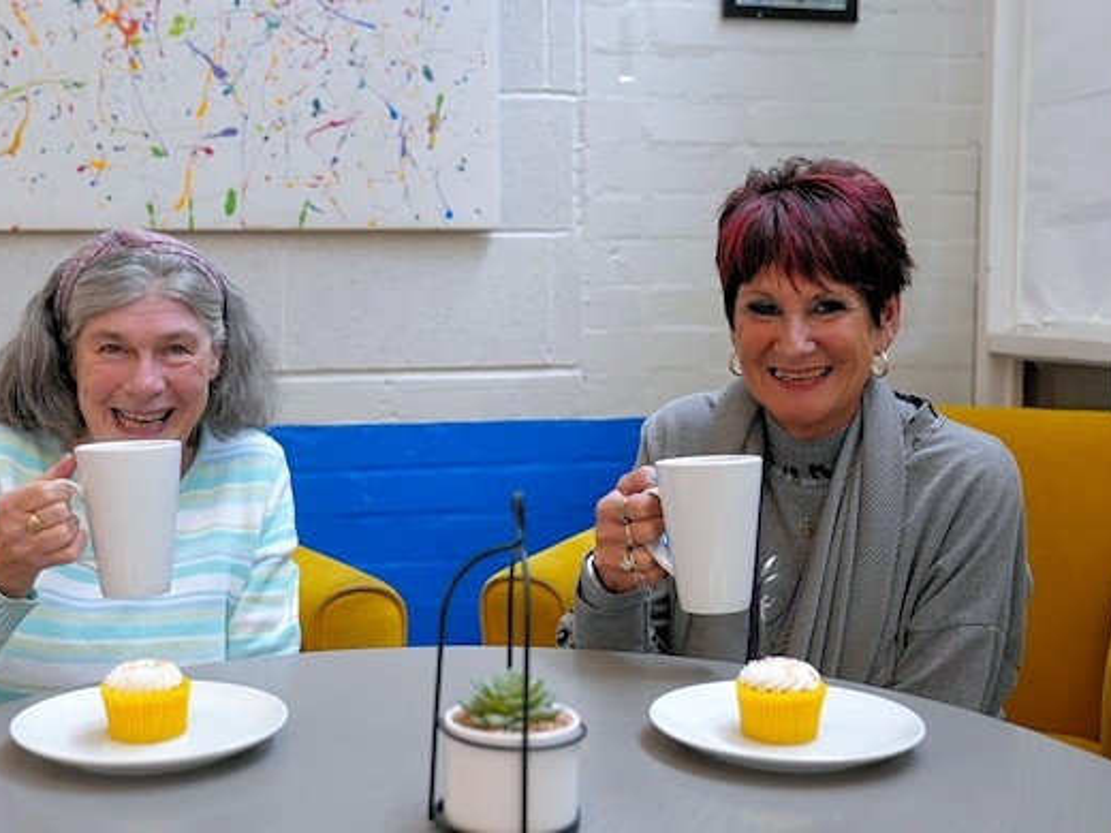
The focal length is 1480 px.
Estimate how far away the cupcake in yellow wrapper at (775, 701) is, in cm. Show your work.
Opposite edges: (735, 691), (827, 691)
Actual span ≈ 7.1 cm
Span in the image = 827 − 735 = 92 px
Depth = focal length × actual span / span in the image = 1480 × 7.1 / 92 = 114.2 cm
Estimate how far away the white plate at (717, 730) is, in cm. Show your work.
Opposite edges: (648, 720), (926, 733)
Actual span ≈ 22.2 cm
Span in the image = √((926 − 648)² + (733 − 720)²) = 278 px
Depth = focal length × actual span / span in the image = 1480 × 22.2 / 278 = 118.2 cm
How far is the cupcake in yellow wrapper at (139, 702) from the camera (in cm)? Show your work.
Opposite edges: (101, 700), (190, 700)
Actual span ≈ 6.9 cm
Span in the image = 190 − 101 = 89 px
Depth = focal length × actual span / span in the image = 1480 × 6.9 / 89 = 114.7 cm
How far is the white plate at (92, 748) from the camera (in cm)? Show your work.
Opposite edges: (8, 734), (289, 717)
Actual span ≈ 22.6 cm
Span in the image = √((289 − 8)² + (734 − 717)²) = 282 px
Depth = focal length × actual span / span in the image = 1480 × 22.6 / 282 = 118.6 cm
